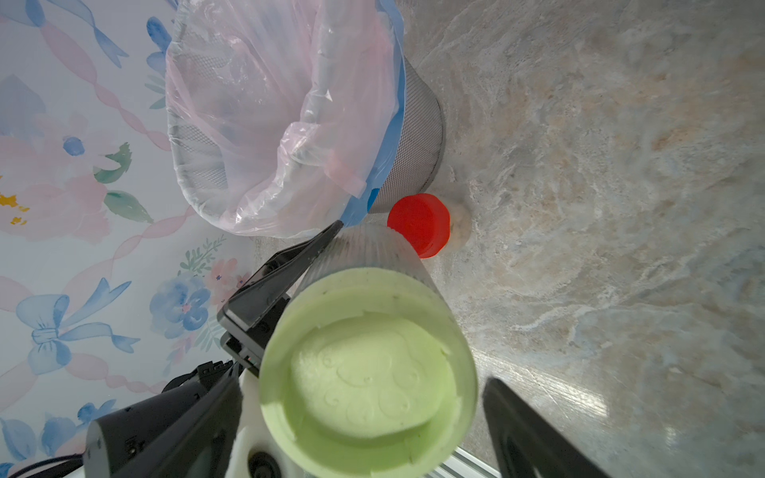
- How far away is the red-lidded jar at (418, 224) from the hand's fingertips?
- 22.5cm.
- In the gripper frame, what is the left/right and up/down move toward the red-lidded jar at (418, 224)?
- Right by 5.7cm, down by 3.2cm.
